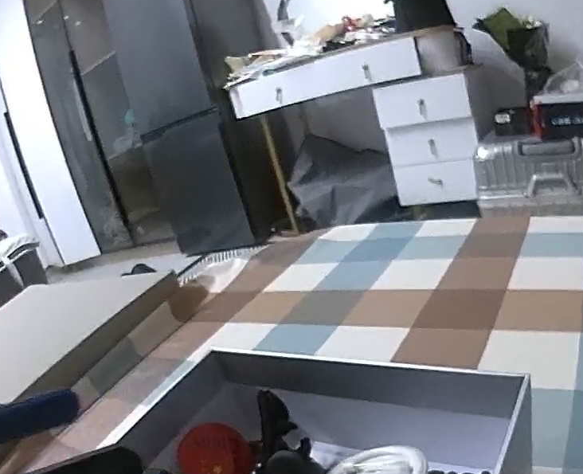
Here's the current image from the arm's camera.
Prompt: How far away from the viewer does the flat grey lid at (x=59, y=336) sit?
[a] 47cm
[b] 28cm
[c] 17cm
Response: a

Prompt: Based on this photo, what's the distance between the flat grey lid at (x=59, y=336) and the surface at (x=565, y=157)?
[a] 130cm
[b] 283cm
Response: a

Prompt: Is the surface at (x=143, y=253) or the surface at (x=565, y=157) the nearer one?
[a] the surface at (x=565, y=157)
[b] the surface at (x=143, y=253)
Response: a

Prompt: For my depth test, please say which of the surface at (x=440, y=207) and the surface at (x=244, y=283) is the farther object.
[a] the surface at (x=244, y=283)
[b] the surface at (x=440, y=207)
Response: b

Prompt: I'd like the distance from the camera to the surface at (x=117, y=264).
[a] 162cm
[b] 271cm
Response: b

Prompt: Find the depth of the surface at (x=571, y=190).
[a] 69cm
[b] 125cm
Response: b

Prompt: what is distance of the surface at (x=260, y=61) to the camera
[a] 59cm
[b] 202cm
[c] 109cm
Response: b

